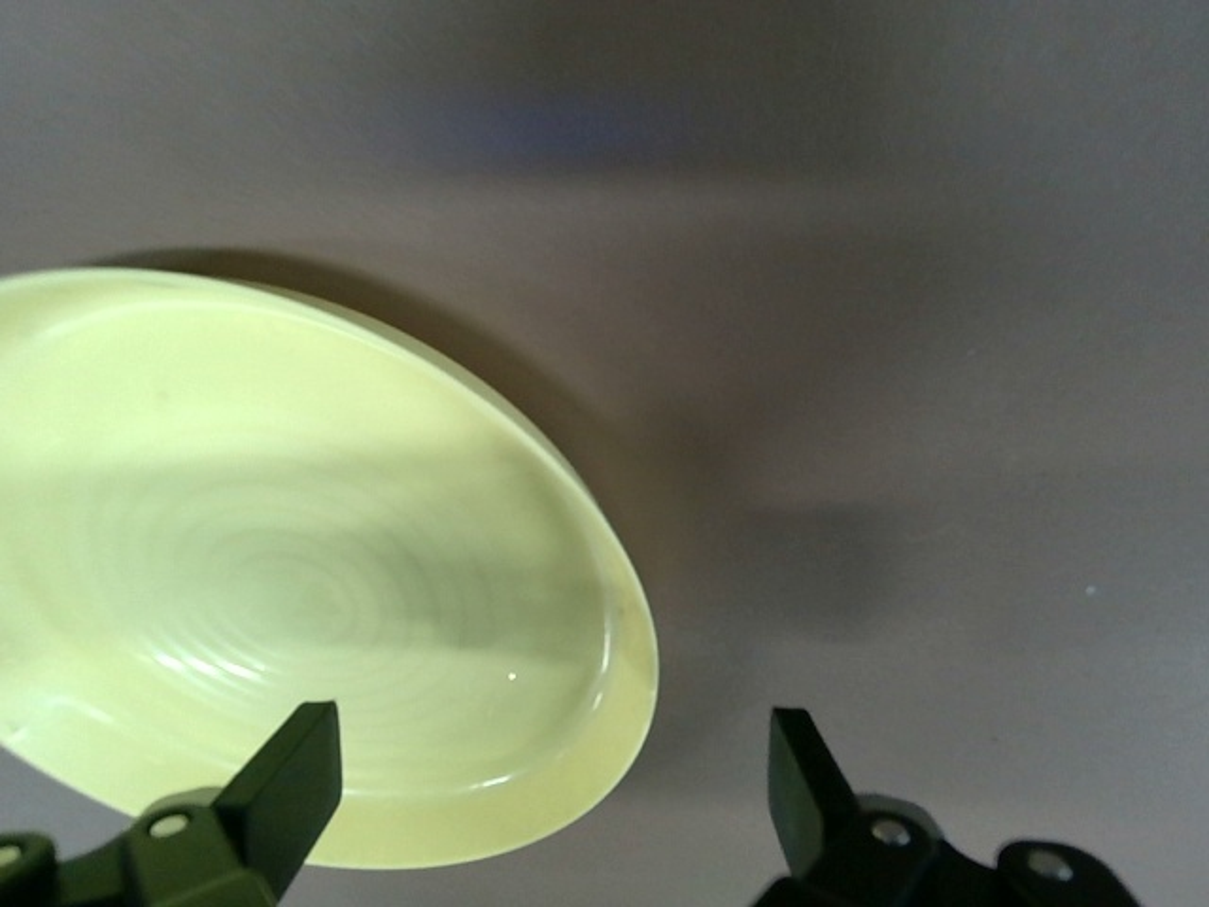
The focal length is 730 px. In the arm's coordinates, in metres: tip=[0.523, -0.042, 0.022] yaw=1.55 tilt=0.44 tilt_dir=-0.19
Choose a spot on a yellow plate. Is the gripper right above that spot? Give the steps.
Yellow plate: at (271, 509)
Where the gripper would land: (571, 653)
Error right in the image: about -0.069 m
Error up in the image: about 0.039 m
Image right, in the arm's axes = (cos(yaw), sin(yaw)) = (cos(1.55), sin(1.55)) = (0.021, 1.000)
Image up, in the arm's axes = (-sin(yaw), cos(yaw)) = (-1.000, 0.021)
Move = error right * image right + error up * image up = -0.069 * (0.021, 1.000) + 0.039 * (-1.000, 0.021) = (-0.040, -0.068) m
New position = tip + move = (0.523, -0.042) + (-0.040, -0.068) = (0.483, -0.110) m
Distance to move = sqrt((-0.040)^2 + (-0.068)^2) = 0.079 m
Lined up (within 0.02 m)? 0.079 >= 0.02, so no
